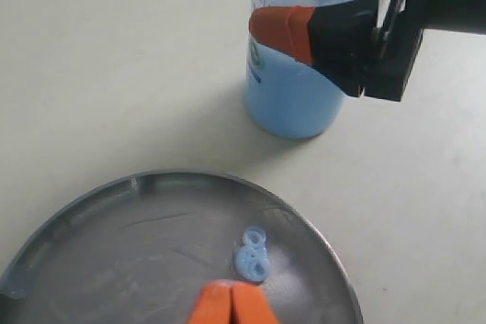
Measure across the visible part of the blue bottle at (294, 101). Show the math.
Actual size ~ 8.0 cm
Edge pixels: (247, 78), (333, 120)
Size in the image = sqrt((333 - 247)**2 + (120 - 78)**2) = 96 px
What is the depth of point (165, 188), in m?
0.358
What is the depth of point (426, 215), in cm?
36.4
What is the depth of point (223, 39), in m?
0.436
